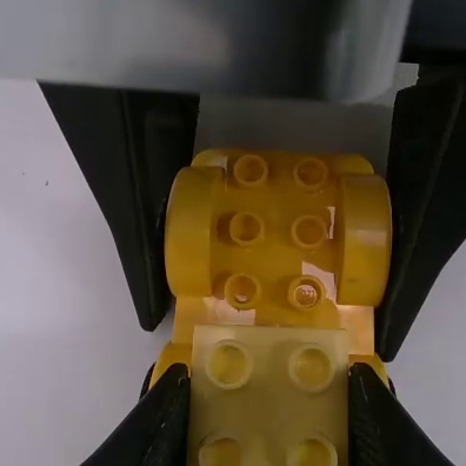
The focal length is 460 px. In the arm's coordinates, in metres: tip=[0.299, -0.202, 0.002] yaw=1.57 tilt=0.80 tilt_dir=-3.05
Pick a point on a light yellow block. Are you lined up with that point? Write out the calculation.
Light yellow block: at (267, 432)
Spot straight below the gripper: (263, 391)
Offset right in the picture ≈ 0.001 m
Offset up in the picture ≈ -0.008 m
Picture right, in the arm's axes = (cos(yaw), sin(yaw)) = (cos(1.57), sin(1.57)) = (0.001, 1.000)
Picture up, in the arm's axes = (-sin(yaw), cos(yaw)) = (-1.000, 0.001)
Move = offset right × picture right + offset up × picture up = 0.001 × (0.001, 1.000) + (-0.008) × (-1.000, 0.001) = (0.008, 0.001) m
Target = tip + move = (0.299, -0.202) + (0.008, 0.001) = (0.307, -0.201) m
Length of the move = √(0.008² + 0.001²) = 0.008 m
Lined up (within 0.02 m)? 0.008 < 0.02, so yes
